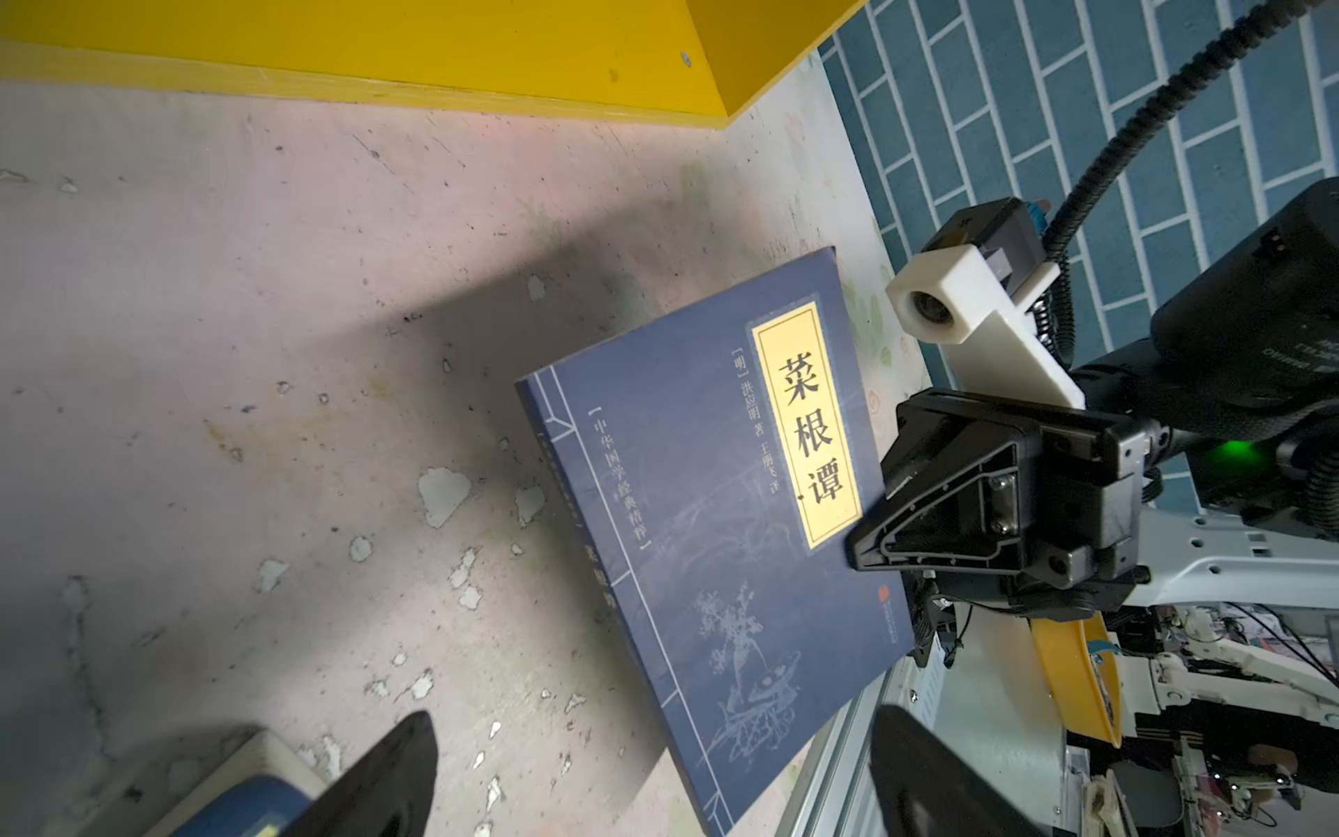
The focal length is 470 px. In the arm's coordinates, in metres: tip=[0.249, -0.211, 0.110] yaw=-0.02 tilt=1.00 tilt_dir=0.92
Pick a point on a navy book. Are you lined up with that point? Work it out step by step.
Navy book: at (704, 431)
Where the gripper would land if it went straight down: (452, 677)
Gap right in the image: about 0.049 m
Gap up in the image: about 0.076 m
Image right, in the arm's axes = (cos(yaw), sin(yaw)) = (cos(-0.02), sin(-0.02)) = (1.000, -0.020)
Image up, in the arm's axes = (-sin(yaw), cos(yaw)) = (0.020, 1.000)
Move = gap right * image right + gap up * image up = 0.049 * (1.000, -0.020) + 0.076 * (0.020, 1.000) = (0.051, 0.075) m
New position = tip + move = (0.249, -0.211) + (0.051, 0.075) = (0.300, -0.136) m
Length of the move = sqrt(0.051^2 + 0.075^2) = 0.091 m
Lined up (within 0.02 m)? 0.091 >= 0.02, so no
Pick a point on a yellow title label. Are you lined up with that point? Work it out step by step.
Yellow title label: at (792, 350)
Where the gripper would land if it went straight down: (452, 677)
Gap right in the image: about 0.078 m
Gap up in the image: about 0.108 m
Image right, in the arm's axes = (cos(yaw), sin(yaw)) = (cos(-0.02), sin(-0.02)) = (1.000, -0.020)
Image up, in the arm's axes = (-sin(yaw), cos(yaw)) = (0.020, 1.000)
Move = gap right * image right + gap up * image up = 0.078 * (1.000, -0.020) + 0.108 * (0.020, 1.000) = (0.080, 0.106) m
New position = tip + move = (0.249, -0.211) + (0.080, 0.106) = (0.329, -0.105) m
Length of the move = sqrt(0.080^2 + 0.106^2) = 0.133 m
Lined up (within 0.02 m)? 0.133 >= 0.02, so no
